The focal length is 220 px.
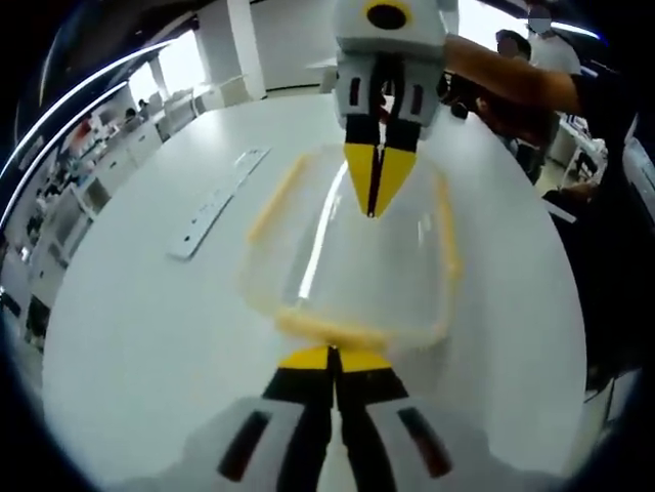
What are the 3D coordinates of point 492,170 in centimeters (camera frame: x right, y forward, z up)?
(32.0, 31.9, 14.7)

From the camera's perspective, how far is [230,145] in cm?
43.9

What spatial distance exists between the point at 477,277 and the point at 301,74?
5.002 meters

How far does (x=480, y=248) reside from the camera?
0.713 feet

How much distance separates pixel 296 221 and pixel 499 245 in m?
0.267

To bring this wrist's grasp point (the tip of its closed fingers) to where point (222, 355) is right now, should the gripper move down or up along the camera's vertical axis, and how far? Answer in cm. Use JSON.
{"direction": "down", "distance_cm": 5.4}

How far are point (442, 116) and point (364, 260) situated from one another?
56.6 cm

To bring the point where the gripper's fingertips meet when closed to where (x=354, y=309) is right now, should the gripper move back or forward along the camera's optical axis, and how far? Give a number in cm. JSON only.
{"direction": "forward", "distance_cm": 6.7}

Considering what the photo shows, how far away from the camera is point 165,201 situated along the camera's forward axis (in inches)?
13.04

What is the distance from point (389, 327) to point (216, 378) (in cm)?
16.9

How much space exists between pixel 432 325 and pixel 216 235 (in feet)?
0.904

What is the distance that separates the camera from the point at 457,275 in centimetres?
20.1

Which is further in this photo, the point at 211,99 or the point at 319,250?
the point at 211,99

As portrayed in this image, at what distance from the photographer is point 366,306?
7.54 inches

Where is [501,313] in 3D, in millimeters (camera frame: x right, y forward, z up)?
(180, 166, -72)

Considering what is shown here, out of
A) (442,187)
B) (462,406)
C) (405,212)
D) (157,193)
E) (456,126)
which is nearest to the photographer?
(462,406)

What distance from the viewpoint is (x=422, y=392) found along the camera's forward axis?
0.450ft

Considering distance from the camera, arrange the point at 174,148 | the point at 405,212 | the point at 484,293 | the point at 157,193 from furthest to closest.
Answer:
the point at 174,148
the point at 157,193
the point at 405,212
the point at 484,293

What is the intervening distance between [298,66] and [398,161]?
16.291 feet

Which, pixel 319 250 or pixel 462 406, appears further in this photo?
pixel 319 250

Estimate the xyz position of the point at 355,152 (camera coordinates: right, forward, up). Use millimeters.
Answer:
(16, 132, 61)

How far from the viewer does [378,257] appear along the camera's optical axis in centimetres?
22.2

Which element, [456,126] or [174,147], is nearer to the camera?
[456,126]

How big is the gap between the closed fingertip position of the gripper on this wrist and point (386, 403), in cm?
7.3

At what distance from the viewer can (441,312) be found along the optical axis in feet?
0.588

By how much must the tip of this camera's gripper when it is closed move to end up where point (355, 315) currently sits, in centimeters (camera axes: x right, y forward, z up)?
(2.5, 6.3, -1.3)

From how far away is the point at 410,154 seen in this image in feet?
0.411
